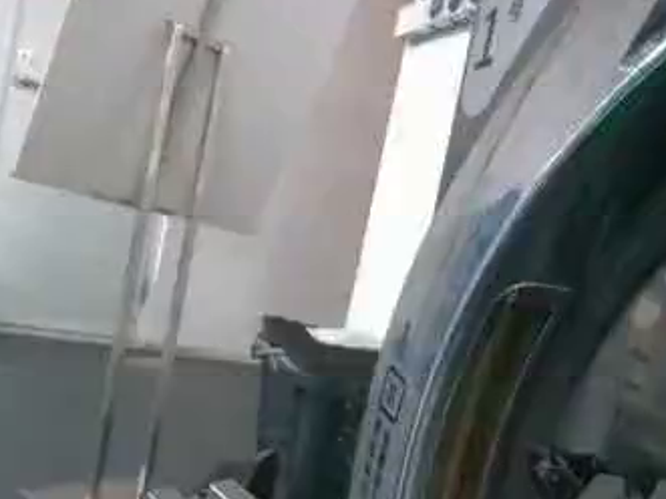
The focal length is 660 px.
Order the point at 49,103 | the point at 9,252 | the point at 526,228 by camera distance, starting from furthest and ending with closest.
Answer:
the point at 9,252 > the point at 49,103 > the point at 526,228

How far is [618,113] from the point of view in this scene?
0.706ft

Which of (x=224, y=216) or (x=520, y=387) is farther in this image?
(x=224, y=216)

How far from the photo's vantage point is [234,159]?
154.5 centimetres

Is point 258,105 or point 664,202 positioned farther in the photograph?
point 258,105

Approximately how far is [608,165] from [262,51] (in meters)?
1.344

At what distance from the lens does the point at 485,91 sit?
0.344 metres

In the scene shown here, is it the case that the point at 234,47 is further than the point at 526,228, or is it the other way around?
the point at 234,47

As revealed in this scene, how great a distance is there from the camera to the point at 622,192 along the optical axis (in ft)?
0.772

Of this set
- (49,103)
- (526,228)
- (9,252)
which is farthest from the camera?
(9,252)

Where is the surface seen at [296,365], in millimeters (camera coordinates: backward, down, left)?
(-1747, 310, 95)

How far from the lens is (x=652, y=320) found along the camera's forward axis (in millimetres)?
258

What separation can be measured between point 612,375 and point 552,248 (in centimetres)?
7.0

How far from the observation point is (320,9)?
5.038 ft

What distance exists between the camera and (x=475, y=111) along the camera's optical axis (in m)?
0.350

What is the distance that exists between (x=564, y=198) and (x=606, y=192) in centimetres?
1.6

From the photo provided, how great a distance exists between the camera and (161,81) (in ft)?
4.514

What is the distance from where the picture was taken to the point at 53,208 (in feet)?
9.871

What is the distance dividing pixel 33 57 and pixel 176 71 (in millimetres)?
1899

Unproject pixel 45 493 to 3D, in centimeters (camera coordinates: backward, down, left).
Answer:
(-143.3, 53.6, 63.0)

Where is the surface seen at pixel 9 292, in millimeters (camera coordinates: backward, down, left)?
(-2946, 194, 1413)

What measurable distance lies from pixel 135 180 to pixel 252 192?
0.291 m

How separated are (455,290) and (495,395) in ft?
0.162
